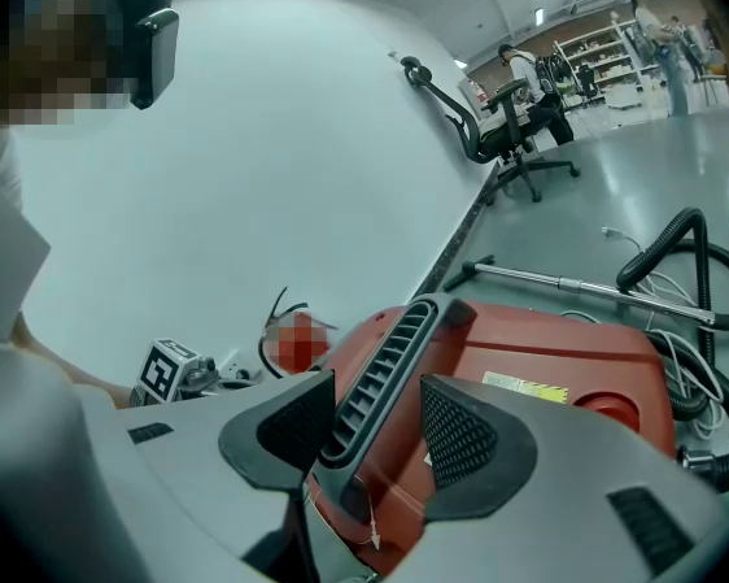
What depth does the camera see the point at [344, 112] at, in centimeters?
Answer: Around 63.8 cm.
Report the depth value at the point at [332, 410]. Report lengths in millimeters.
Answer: Close to 103 mm.
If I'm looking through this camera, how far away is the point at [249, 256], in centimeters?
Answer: Roughly 49.6 cm.
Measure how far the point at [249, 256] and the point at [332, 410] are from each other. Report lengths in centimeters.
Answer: I get 51.7 cm.
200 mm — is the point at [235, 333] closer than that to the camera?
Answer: No.
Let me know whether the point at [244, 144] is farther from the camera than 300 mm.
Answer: Yes.
